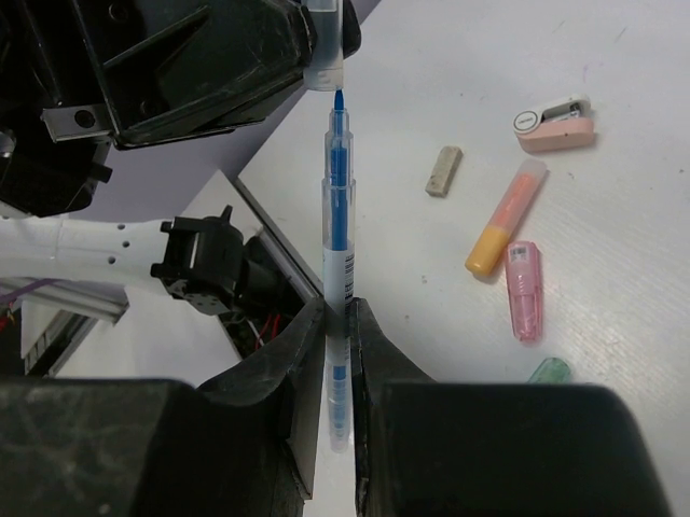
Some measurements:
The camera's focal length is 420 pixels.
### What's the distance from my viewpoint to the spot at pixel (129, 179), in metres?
0.649m

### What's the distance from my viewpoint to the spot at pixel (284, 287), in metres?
0.506m

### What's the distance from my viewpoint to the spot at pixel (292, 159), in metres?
0.612m

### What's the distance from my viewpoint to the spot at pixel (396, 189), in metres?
0.477m

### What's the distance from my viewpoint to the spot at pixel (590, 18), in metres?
0.418m

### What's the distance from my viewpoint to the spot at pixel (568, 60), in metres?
0.413m

